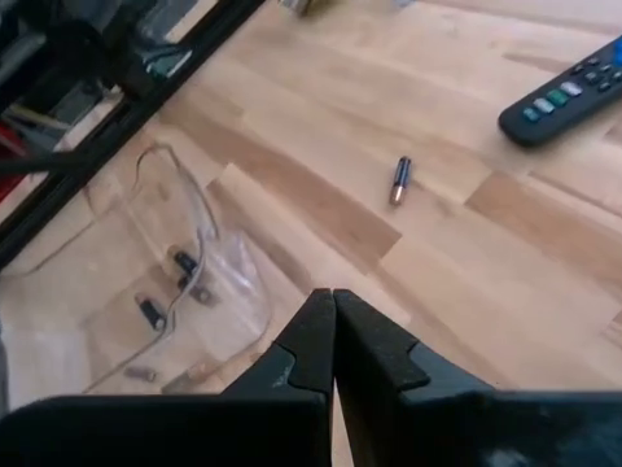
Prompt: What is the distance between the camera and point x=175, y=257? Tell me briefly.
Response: About 439 mm.

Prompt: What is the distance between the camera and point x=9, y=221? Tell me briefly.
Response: About 616 mm.

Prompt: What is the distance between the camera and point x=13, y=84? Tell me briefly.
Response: About 901 mm.

